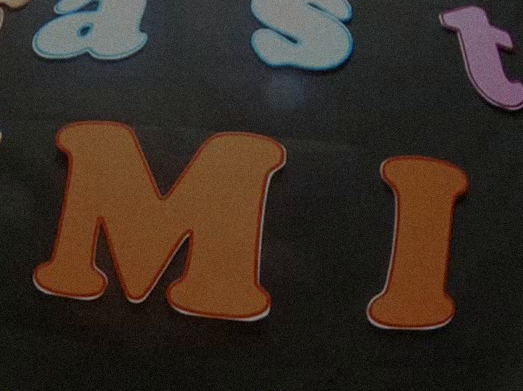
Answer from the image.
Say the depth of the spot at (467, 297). 24.7 in
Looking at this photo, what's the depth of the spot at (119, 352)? 22.0 in
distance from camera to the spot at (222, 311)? 23.1 in
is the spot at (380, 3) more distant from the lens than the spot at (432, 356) Yes
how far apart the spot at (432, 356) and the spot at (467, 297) 4.6 in
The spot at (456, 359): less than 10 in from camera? No
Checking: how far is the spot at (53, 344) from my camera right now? 21.6 in
